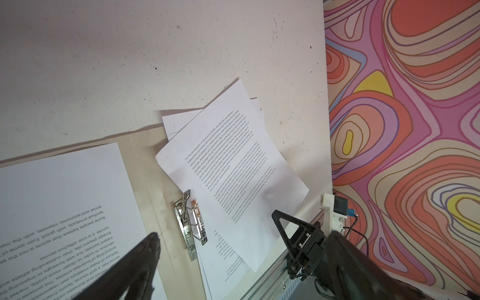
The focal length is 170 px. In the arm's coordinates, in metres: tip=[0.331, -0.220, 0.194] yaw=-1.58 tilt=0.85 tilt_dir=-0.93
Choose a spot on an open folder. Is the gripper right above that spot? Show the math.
Open folder: at (141, 155)
Spot straight below the gripper: (148, 188)
Offset right in the image ≈ -0.008 m
Offset up in the image ≈ 0.042 m
Image right, in the arm's axes = (cos(yaw), sin(yaw)) = (cos(-1.58), sin(-1.58)) = (-0.009, -1.000)
Image up, in the arm's axes = (-sin(yaw), cos(yaw)) = (1.000, -0.009)
Move = offset right * image right + offset up * image up = -0.008 * (-0.009, -1.000) + 0.042 * (1.000, -0.009) = (0.042, 0.008) m
New position = tip + move = (0.331, -0.220) + (0.042, 0.008) = (0.373, -0.212) m
Distance to move = sqrt(0.042^2 + 0.008^2) = 0.043 m
Lined up (within 0.02 m)? 0.043 >= 0.02, so no
